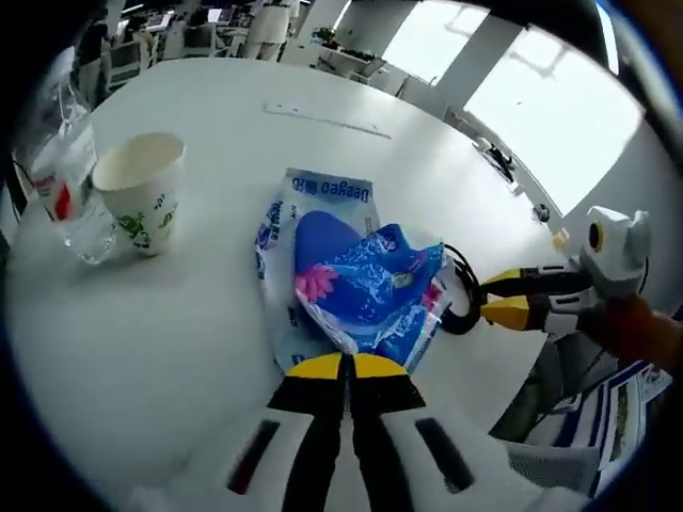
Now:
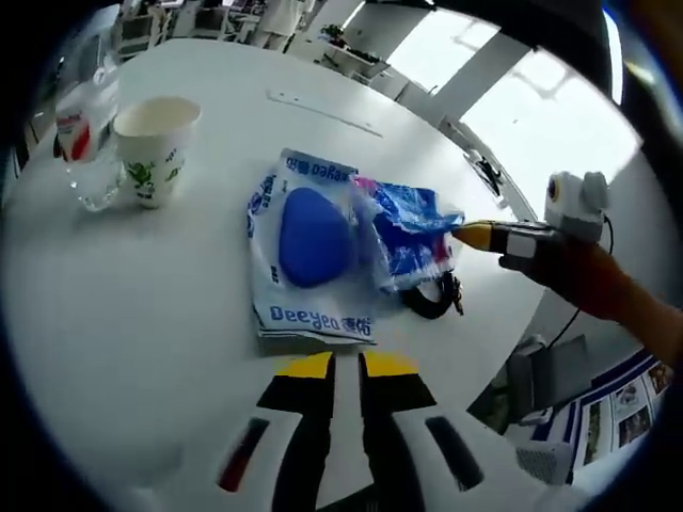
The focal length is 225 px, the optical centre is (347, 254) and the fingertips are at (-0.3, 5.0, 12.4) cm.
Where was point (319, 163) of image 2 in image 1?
[329, 181]
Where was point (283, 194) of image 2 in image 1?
[293, 221]
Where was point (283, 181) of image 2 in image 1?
[291, 207]
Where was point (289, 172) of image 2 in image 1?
[297, 194]
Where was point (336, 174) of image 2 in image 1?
[348, 190]
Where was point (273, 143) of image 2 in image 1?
[275, 162]
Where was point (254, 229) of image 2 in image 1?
[265, 268]
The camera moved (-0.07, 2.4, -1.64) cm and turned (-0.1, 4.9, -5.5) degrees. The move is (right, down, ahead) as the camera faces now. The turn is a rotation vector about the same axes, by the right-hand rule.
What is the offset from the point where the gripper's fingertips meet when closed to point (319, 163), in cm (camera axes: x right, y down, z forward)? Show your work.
Match in image 1: (329, 181)
Lens distortion: too large to triangulate
Depth ≈ 25.2 cm
Right of the camera ≈ -3.3 cm
Down from the camera ≈ -10.8 cm
From the fingertips = (right, down, depth) - fingertips = (-3.3, -10.8, 25.2) - (-0.3, 5.0, 12.4) = (-3.0, -15.8, 12.8) cm
Between the fingers? no
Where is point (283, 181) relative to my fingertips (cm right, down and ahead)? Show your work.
Match in image 1: (291, 207)
Lens distortion: too large to triangulate
Depth ≈ 22.7 cm
Right of the camera ≈ -6.9 cm
Down from the camera ≈ -7.8 cm
From the fingertips = (right, down, depth) - fingertips = (-6.9, -7.8, 22.7) - (-0.3, 5.0, 12.4) = (-6.6, -12.8, 10.3) cm
Between the fingers? no
